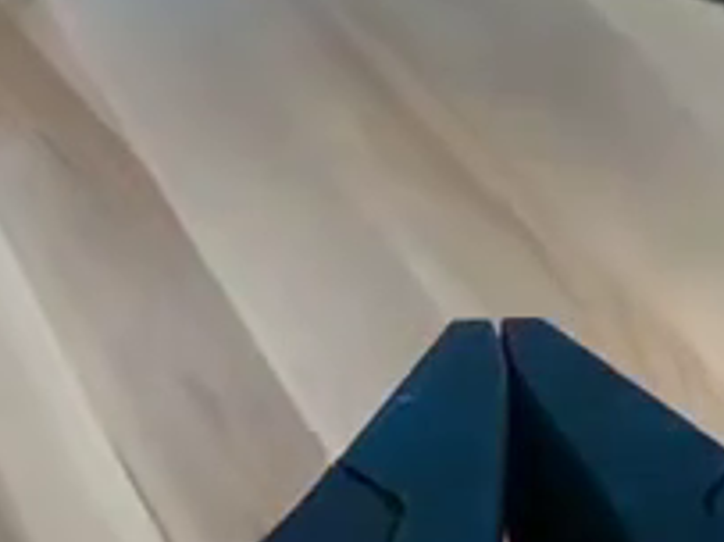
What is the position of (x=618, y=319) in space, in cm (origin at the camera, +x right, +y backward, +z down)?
(6.5, -29.2, 1.2)

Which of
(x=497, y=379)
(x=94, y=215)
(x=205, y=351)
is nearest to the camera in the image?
(x=497, y=379)

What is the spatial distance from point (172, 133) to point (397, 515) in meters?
0.280

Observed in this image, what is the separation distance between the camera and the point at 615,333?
0.291 m

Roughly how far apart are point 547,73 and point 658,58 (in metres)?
0.032

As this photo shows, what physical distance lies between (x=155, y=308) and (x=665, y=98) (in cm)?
15.1

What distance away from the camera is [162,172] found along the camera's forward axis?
1.088 ft

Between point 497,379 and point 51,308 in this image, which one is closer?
point 497,379

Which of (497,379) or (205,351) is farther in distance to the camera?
(205,351)

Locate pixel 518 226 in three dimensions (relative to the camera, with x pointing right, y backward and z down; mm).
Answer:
(42, -308, -12)

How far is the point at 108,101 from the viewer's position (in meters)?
0.346

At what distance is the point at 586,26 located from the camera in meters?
0.332

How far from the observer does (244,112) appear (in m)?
0.336

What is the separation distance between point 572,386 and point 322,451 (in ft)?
0.672

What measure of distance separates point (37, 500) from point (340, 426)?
77 mm

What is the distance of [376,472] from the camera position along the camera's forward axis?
0.074 metres

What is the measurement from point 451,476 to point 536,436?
12mm

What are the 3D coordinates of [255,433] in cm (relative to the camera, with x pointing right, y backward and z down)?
(-2.6, -29.4, 4.0)

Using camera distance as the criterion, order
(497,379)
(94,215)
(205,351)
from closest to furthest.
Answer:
(497,379) < (205,351) < (94,215)

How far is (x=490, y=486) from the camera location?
72 millimetres

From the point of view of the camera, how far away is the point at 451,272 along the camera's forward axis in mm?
304

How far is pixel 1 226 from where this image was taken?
332 mm
